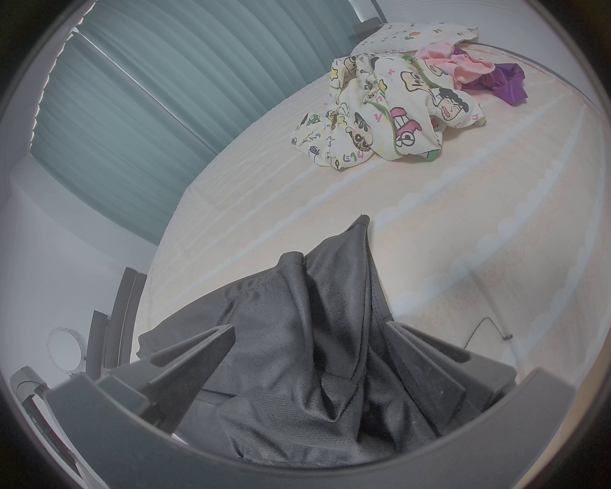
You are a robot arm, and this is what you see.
Depth reading at the spot at <257, 312>? Roughly is fine. Reply in plain English. The estimated depth of the spot at <257, 312> from the camera is 6 inches.
Depth estimate for the spot at <340, 149>, please. Roughly is fine. Reply in plain English. The camera is separated from the spot at <340, 149> by 8 inches.
Need depth of the spot at <440, 251> from the camera. Roughly is fine. Reply in plain English. The spot at <440, 251> is at a depth of 4 inches.
